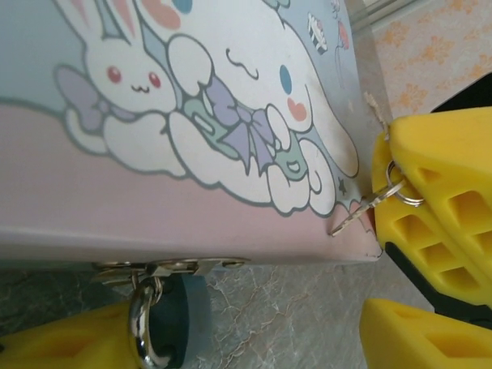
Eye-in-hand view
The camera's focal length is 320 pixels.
If this photo is mirrored horizontally, which side of the key near (372, 203) will the shiny shackle near (139, 336) be on, left or right?
Answer: Right
Consider two statements: the key near (372, 203) is to the right of the shiny shackle near (139, 336), and the key near (372, 203) is to the left of the shiny shackle near (139, 336). Which statement holds, the second claim or the first claim?
Answer: The first claim
